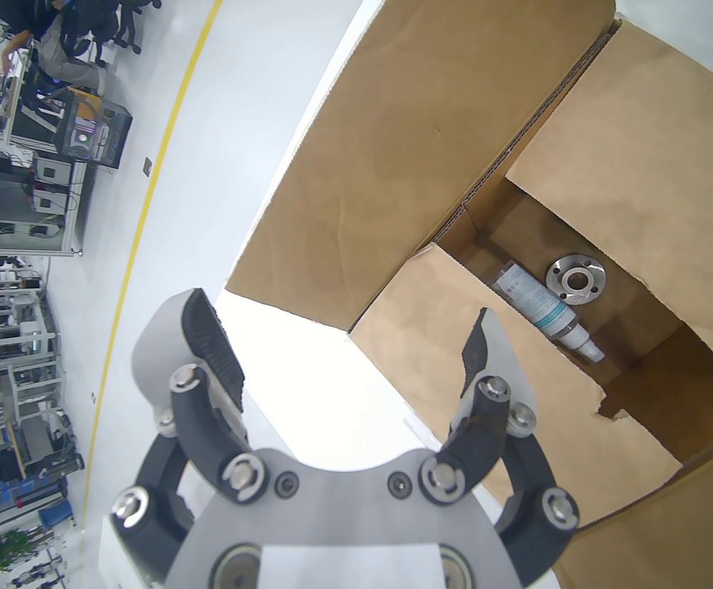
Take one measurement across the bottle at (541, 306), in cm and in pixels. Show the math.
Actual span ≈ 15.2 cm
Endpoints: (500, 270), (601, 359)
Apparent span = √((601 − 500)² + (359 − 270)²) = 135 px
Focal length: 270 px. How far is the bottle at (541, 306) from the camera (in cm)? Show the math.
Distance = focal length × actual span ÷ apparent span = 270 × 15.2 ÷ 135 = 30.4 cm
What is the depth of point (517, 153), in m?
0.194
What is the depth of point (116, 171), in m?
2.152
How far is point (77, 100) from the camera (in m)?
1.750
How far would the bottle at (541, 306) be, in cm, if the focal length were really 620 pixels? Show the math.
Distance = focal length × actual span ÷ apparent span = 620 × 15.2 ÷ 135 = 69.8 cm
